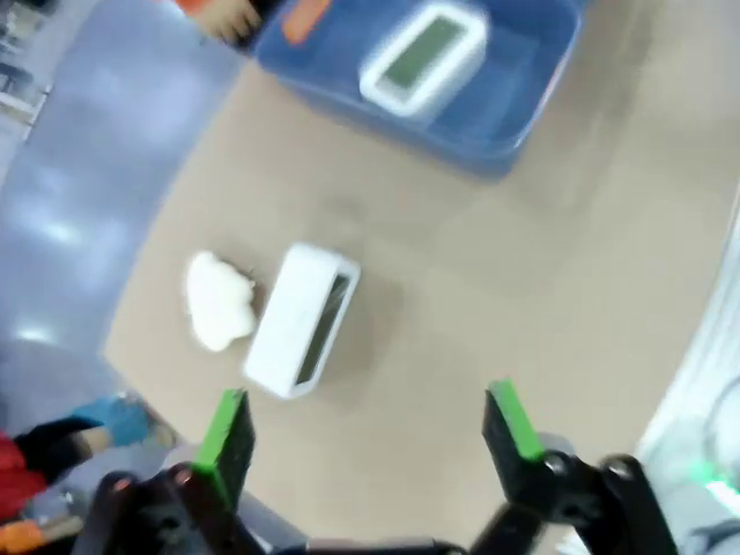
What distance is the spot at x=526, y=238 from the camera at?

Close to 0.376 m.

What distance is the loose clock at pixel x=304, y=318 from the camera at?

Close to 0.353 m.

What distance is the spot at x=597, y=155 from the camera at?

Close to 0.364 m.

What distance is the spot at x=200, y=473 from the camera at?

Close to 0.093 m.

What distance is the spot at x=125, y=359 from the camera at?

Close to 0.496 m.

